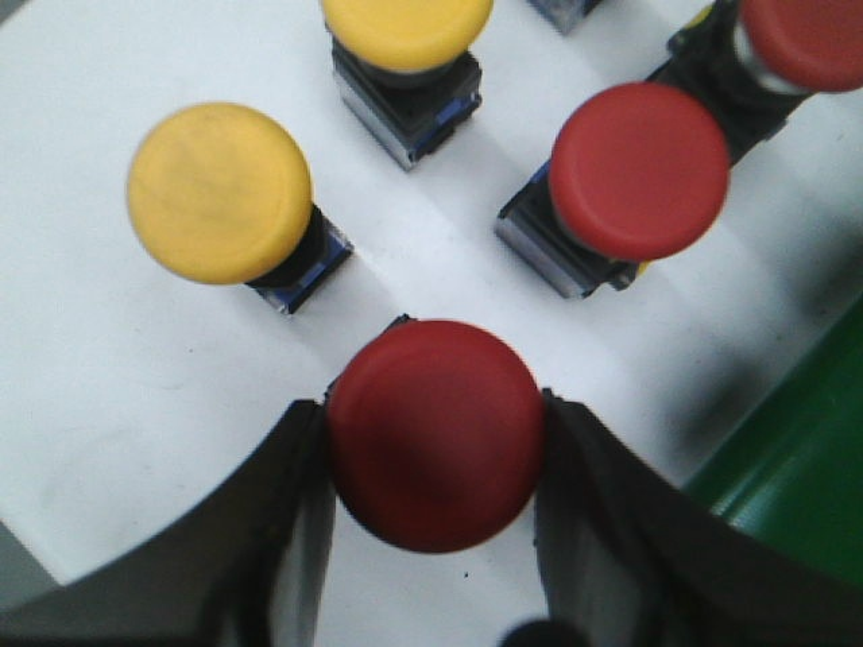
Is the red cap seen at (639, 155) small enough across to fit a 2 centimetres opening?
nope
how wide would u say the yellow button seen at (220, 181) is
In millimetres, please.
Approximately 37 millimetres.
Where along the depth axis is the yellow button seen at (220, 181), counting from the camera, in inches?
About 5.5 inches from the camera.
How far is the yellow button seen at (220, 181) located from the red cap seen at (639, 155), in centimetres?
The distance is about 8.8 centimetres.
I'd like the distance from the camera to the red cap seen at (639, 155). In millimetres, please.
140 millimetres.
